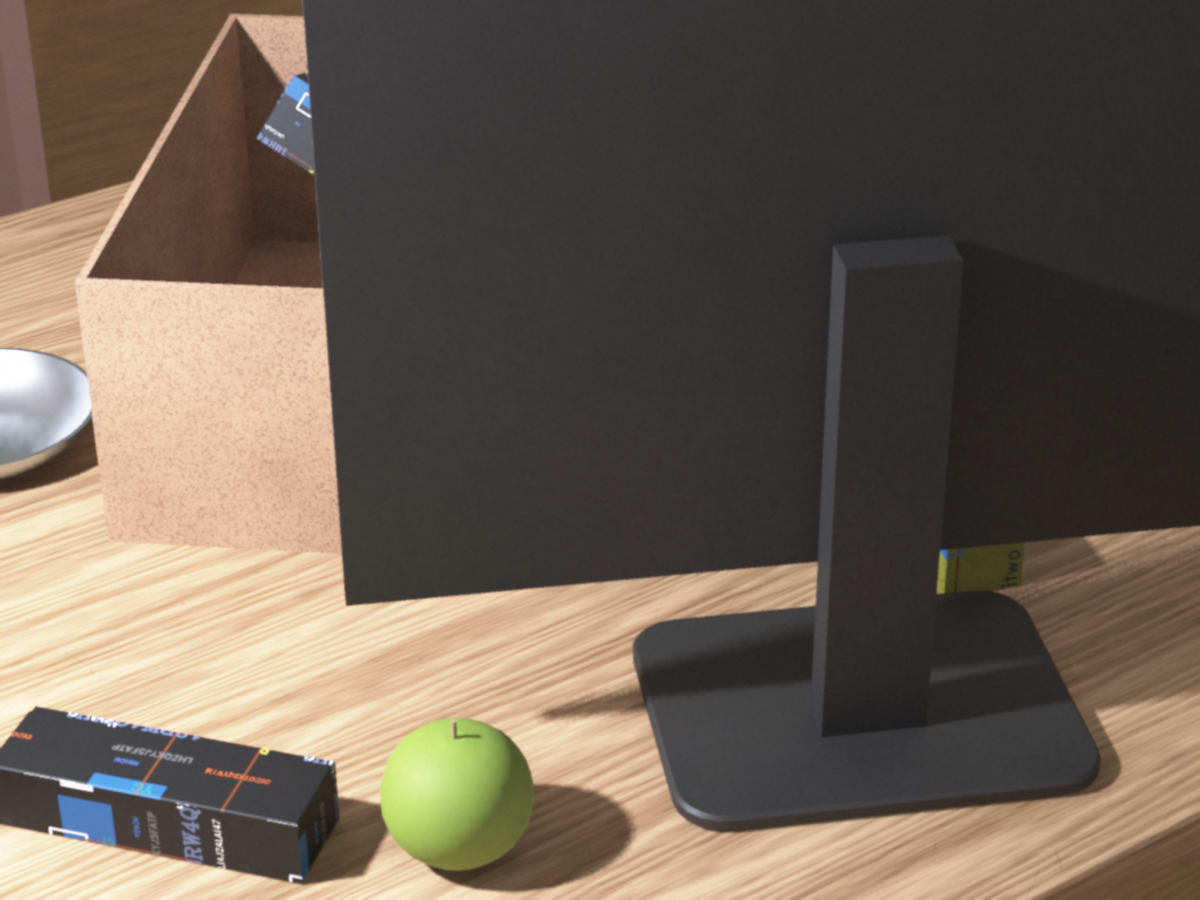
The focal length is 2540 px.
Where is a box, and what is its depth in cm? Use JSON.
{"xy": [168, 793], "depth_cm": 121.9}
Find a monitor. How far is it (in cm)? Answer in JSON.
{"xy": [768, 348], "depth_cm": 120.1}
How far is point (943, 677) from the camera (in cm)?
134.0
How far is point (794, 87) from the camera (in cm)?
113.2
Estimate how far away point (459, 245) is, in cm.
114.7
